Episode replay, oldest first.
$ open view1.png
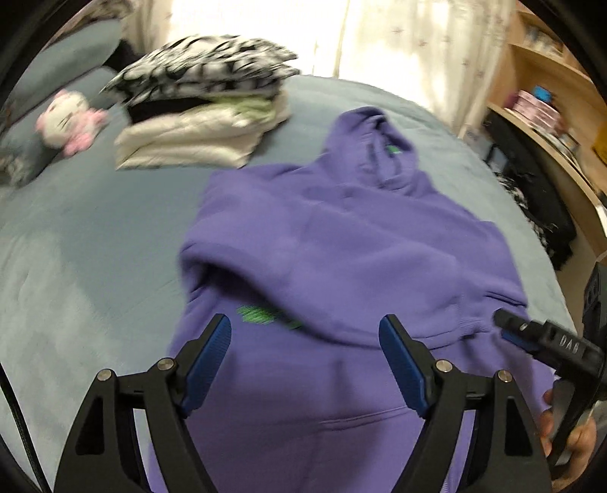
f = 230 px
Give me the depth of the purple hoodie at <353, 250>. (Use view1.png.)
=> 23.0 centimeters.
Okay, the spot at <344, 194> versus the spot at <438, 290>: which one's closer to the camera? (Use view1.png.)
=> The spot at <438, 290>.
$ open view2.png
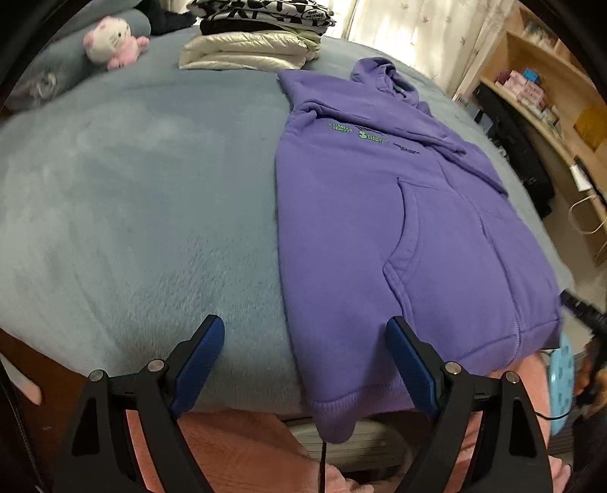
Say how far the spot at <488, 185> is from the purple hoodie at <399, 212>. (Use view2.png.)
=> 36.2 centimeters.
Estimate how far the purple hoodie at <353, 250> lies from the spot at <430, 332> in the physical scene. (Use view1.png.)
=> 11.7 centimeters.
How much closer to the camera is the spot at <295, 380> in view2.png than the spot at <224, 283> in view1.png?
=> 8.8 centimeters.
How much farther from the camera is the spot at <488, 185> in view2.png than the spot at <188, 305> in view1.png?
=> 17.3 centimeters.
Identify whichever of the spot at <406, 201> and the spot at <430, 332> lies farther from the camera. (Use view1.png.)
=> The spot at <406, 201>.
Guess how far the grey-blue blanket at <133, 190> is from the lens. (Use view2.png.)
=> 15.4 centimeters.
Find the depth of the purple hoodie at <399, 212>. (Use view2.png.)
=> 18.7 centimeters.
